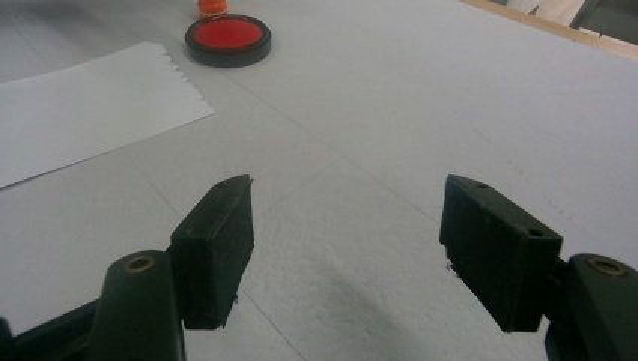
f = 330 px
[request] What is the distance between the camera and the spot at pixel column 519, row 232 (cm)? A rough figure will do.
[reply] It's roughly 7 centimetres from the lens.
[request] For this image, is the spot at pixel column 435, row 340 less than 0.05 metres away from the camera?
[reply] no
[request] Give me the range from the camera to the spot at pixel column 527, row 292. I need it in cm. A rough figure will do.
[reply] Looks like 7 centimetres.
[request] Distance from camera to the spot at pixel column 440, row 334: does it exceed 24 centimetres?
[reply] no
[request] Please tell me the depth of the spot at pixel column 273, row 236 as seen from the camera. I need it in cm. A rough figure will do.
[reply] 16 centimetres, roughly.
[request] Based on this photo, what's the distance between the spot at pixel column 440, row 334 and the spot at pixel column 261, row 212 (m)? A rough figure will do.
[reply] Around 0.10 metres.
